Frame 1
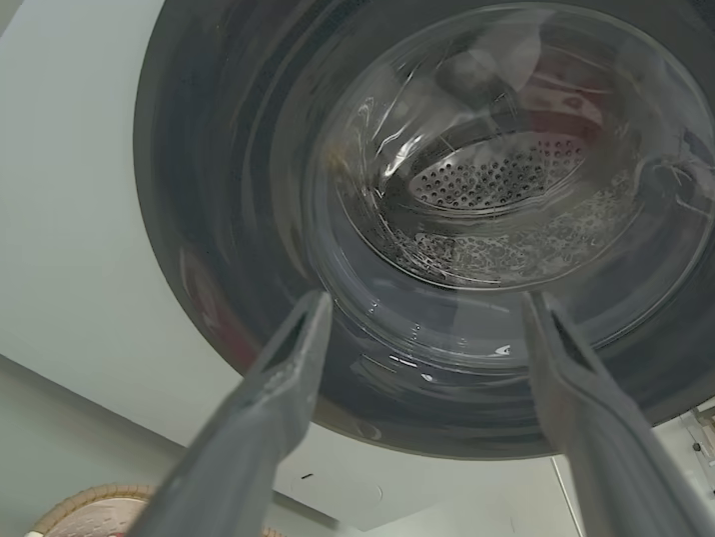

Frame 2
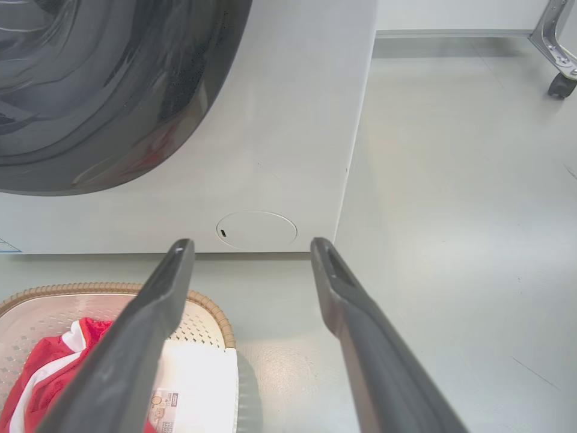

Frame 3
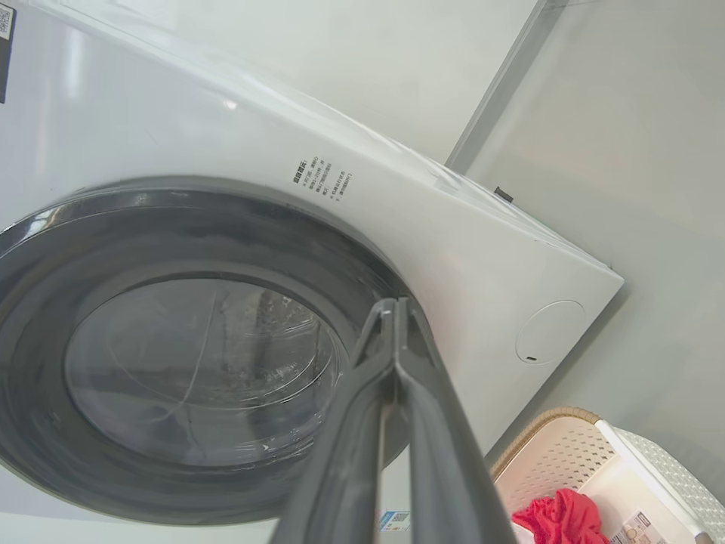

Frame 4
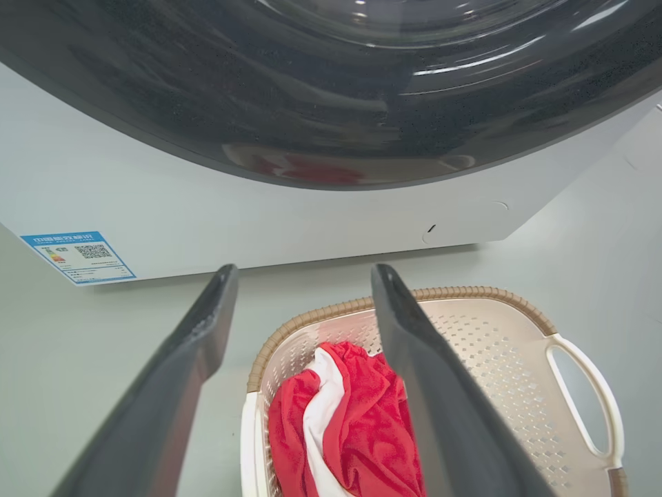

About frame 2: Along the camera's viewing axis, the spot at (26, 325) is 319 millimetres out.
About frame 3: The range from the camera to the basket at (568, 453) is 436 millimetres.
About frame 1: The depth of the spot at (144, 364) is 487 millimetres.
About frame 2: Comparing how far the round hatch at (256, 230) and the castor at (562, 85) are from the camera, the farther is the castor.
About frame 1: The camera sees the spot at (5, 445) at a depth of 489 millimetres.
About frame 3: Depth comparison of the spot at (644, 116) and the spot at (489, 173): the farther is the spot at (489, 173).
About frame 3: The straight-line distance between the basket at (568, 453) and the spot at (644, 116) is 563 millimetres.
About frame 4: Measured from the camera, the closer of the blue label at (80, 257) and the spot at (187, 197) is the spot at (187, 197).
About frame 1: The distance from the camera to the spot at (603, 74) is 301 millimetres.
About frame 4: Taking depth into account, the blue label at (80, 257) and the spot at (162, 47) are 287 millimetres apart.
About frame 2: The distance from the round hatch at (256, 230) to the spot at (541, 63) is 930 millimetres.
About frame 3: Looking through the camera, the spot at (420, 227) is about 409 millimetres away.
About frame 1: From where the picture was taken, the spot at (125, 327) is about 458 millimetres away.
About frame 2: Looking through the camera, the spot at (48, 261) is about 530 millimetres away.
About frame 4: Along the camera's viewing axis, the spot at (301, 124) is 235 millimetres out.
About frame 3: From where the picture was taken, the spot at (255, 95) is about 351 millimetres away.
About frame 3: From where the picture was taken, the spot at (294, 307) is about 480 millimetres away.
